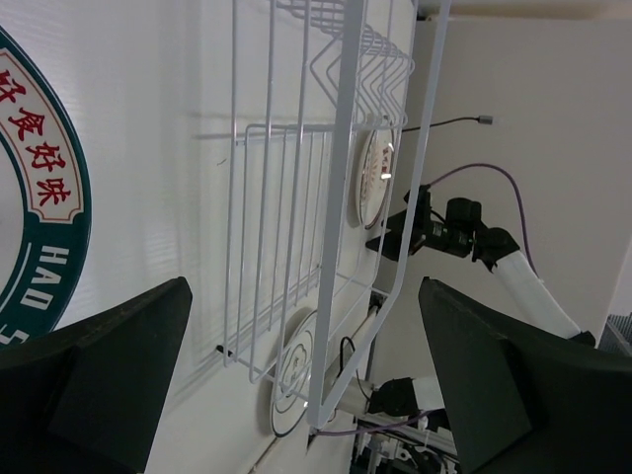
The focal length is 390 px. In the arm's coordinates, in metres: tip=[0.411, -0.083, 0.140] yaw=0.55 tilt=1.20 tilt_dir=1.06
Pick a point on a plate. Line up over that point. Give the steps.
Plate: pixel (44, 187)
Where the gripper would land: (94, 240)
Offset right in the image: about -0.012 m
Offset up in the image: about 0.030 m
Image right, in the arm's axes = (cos(yaw), sin(yaw)) = (cos(0.55), sin(0.55)) = (0.853, 0.523)
Image up, in the arm's axes = (-sin(yaw), cos(yaw)) = (-0.523, 0.853)
Move = offset right * image right + offset up * image up = -0.012 * (0.853, 0.523) + 0.030 * (-0.523, 0.853) = (-0.026, 0.019) m
Goal = tip + move = (0.411, -0.083) + (-0.026, 0.019) = (0.385, -0.064) m
Length of the move = sqrt((-0.026)^2 + 0.019^2) = 0.032 m
Already lined up (within 0.02 m)? 0.032 >= 0.02, so no
